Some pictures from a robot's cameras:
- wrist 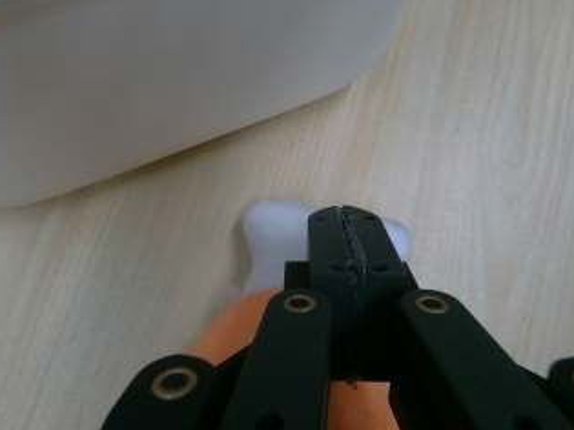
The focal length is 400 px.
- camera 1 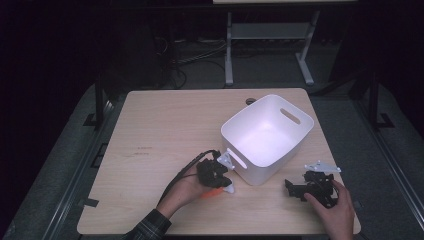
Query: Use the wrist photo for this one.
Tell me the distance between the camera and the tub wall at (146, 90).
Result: 99 mm
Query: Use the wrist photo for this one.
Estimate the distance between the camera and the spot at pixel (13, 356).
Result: 130 mm
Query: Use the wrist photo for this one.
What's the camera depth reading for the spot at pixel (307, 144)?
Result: 150 mm
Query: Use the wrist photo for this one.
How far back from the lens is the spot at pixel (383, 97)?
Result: 156 mm
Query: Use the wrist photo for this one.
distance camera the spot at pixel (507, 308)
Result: 137 mm
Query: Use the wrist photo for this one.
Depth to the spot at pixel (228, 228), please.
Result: 142 mm
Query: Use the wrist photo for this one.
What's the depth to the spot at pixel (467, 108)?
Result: 155 mm
